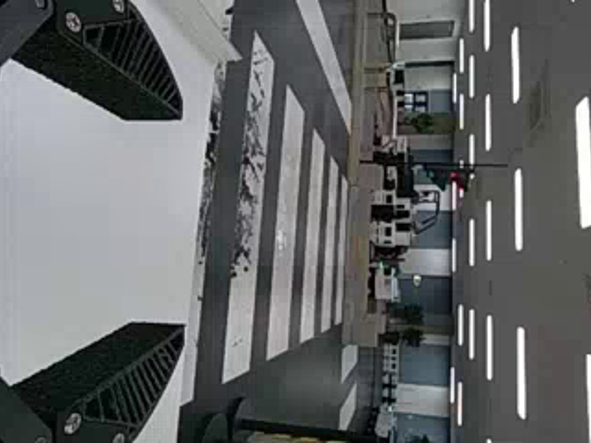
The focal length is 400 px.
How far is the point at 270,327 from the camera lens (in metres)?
3.15

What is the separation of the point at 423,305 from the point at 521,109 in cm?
1041.2

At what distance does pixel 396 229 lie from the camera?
9688 millimetres

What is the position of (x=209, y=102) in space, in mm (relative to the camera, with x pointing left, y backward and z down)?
(133, -640, -187)

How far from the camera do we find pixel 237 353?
2.58 metres

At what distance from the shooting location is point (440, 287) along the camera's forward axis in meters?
14.84

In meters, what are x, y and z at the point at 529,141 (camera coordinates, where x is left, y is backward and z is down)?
(-3.415, -5.566, -1.177)

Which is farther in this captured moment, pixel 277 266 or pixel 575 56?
pixel 575 56

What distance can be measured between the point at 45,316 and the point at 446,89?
17.41 metres

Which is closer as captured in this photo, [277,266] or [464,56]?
[277,266]

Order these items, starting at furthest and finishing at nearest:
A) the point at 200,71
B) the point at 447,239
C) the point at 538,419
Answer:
the point at 447,239
the point at 538,419
the point at 200,71

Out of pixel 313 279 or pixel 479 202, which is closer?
pixel 313 279

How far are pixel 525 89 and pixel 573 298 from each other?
11.262ft

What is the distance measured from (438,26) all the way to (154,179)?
1537.4 cm

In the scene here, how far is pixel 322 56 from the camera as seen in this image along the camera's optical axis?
4.55 m

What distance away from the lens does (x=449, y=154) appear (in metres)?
15.31

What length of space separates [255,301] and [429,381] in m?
13.88

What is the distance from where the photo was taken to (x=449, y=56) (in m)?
15.06

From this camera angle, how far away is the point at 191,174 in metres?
0.60

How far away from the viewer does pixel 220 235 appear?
7.634 ft

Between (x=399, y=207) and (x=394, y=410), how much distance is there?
27.777 ft

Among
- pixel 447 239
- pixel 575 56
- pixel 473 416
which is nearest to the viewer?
pixel 575 56

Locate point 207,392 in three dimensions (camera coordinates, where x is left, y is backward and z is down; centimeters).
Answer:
(47.2, -222.7, 93.1)
